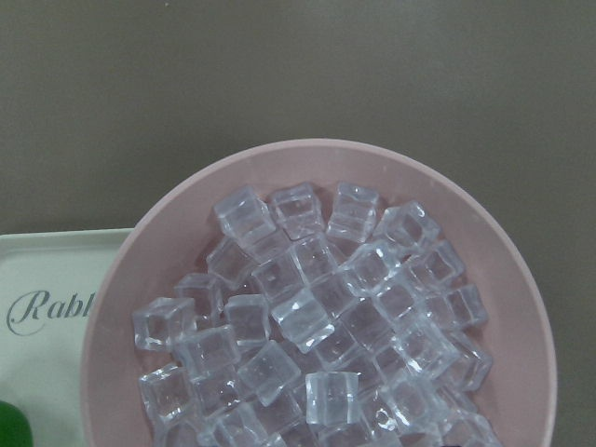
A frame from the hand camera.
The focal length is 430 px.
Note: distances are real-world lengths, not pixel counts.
Input: How far is pixel [241, 227] from pixel [535, 278]?
Output: Straight line: 204 mm.
Input: What's the distance from my viewpoint to pixel [266, 260]?
Output: Roughly 233 mm.
Input: Measure pixel [367, 53] to pixel [555, 125], straight line.
Output: approx 144 mm
Input: Distance from camera to pixel [535, 278]: does it exceed 500 mm?
Output: no
Input: Along the viewing direction, how far away is pixel [241, 227]?
Output: Around 226 mm.
Input: Where along the depth axis is pixel [555, 125], counting from the camera?
Output: Looks like 308 mm.
